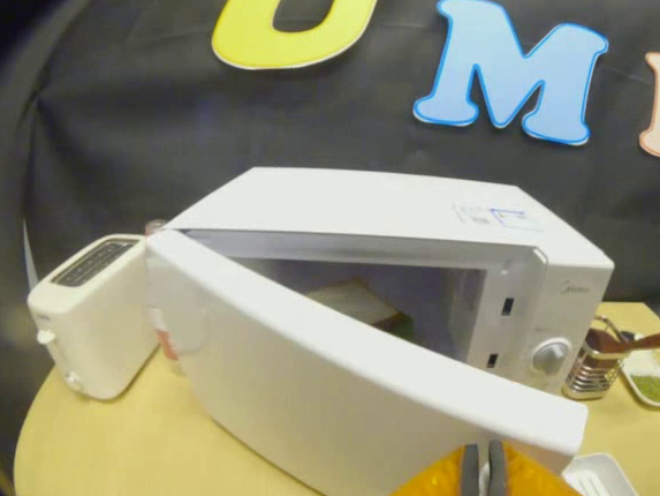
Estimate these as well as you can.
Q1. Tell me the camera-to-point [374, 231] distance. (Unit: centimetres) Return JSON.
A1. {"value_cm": 31.8}

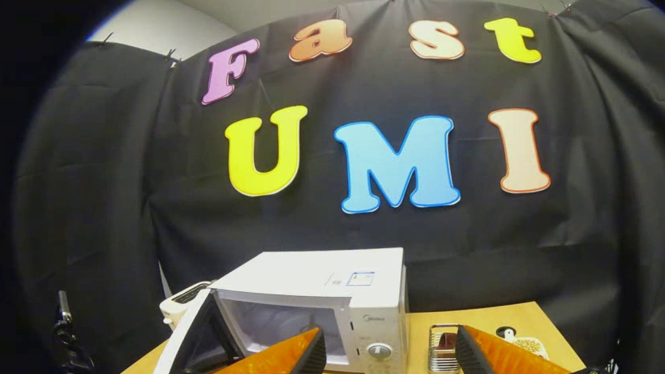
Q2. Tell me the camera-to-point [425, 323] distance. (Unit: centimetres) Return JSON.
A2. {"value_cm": 54.7}

